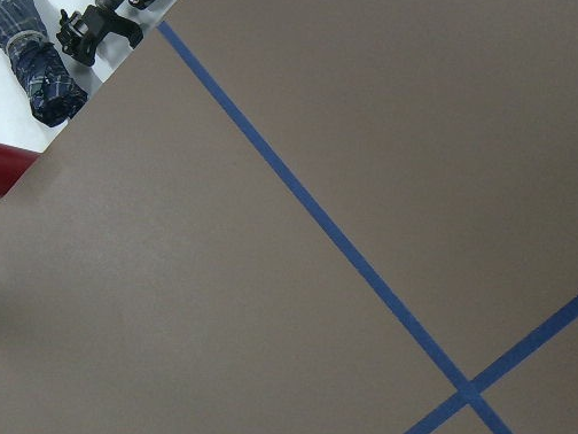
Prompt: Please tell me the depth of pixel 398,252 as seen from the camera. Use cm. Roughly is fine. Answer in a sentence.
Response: The range from the camera to pixel 398,252 is 39 cm.

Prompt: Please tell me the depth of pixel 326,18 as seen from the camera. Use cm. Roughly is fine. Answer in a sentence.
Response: The range from the camera to pixel 326,18 is 43 cm.

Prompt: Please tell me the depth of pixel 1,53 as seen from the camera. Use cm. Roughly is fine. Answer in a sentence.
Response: The range from the camera to pixel 1,53 is 69 cm.

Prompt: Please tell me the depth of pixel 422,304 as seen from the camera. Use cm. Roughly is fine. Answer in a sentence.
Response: The range from the camera to pixel 422,304 is 38 cm.

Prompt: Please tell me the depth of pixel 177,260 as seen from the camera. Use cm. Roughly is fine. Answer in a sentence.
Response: The range from the camera to pixel 177,260 is 46 cm.

